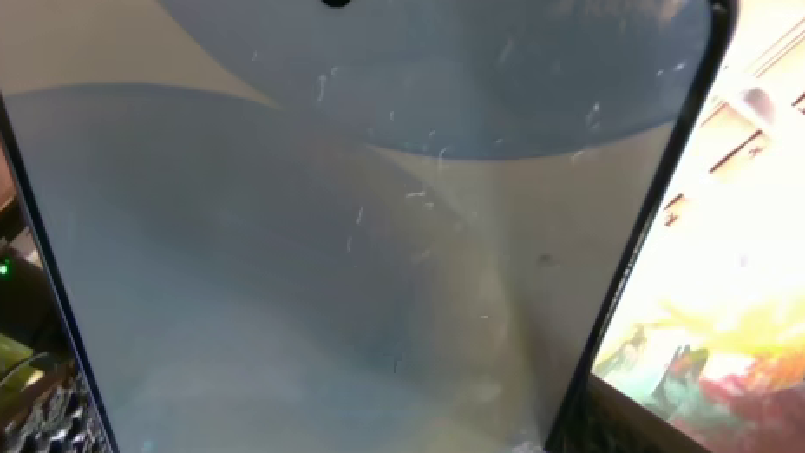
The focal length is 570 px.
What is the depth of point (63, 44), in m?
0.06
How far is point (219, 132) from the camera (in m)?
0.07
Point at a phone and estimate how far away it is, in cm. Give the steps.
Location: (344, 113)
Edges: (23, 203), (655, 212)
Size in pixels = √((655 - 23)² + (212 - 203)²) = 632 px
Actual size ≈ 7.8 cm
Distance from the camera = focal length × actual size / size in pixels = 570 × 7.8 / 632 = 7.0 cm
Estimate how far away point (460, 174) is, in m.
0.07
